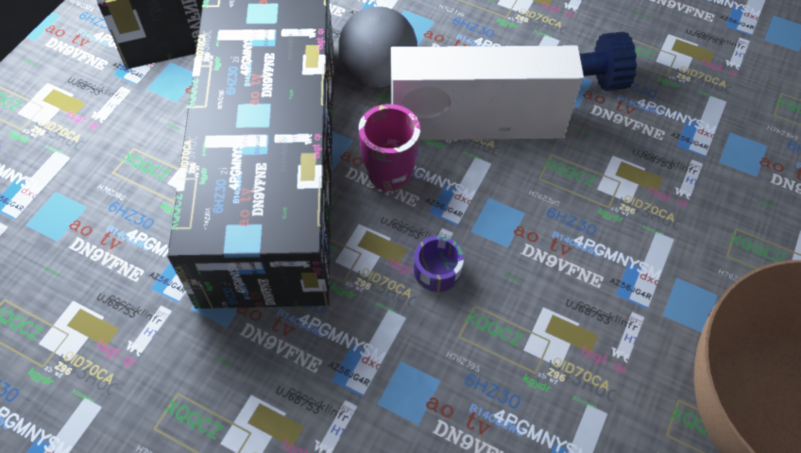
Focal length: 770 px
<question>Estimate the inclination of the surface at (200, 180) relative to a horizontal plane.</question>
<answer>approx. 0 degrees</answer>
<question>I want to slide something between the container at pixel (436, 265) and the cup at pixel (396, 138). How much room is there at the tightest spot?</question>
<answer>approx. 6 centimeters</answer>
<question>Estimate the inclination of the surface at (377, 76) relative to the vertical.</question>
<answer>approx. 1 degree</answer>
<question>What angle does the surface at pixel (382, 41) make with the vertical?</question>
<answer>approx. 53 degrees</answer>
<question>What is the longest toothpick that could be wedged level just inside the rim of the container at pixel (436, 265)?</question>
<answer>approx. 3 centimeters</answer>
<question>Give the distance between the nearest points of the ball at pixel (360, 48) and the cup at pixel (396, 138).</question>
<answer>approx. 5 centimeters</answer>
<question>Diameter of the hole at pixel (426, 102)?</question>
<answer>approx. 4 centimeters</answer>
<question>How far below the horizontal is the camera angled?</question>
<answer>approx. 60 degrees</answer>
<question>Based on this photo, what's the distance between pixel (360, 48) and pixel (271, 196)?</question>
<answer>approx. 17 centimeters</answer>
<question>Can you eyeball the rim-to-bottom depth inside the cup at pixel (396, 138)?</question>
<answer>approx. 5 centimeters</answer>
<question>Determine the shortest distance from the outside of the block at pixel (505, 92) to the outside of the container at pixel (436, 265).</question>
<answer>approx. 10 centimeters</answer>
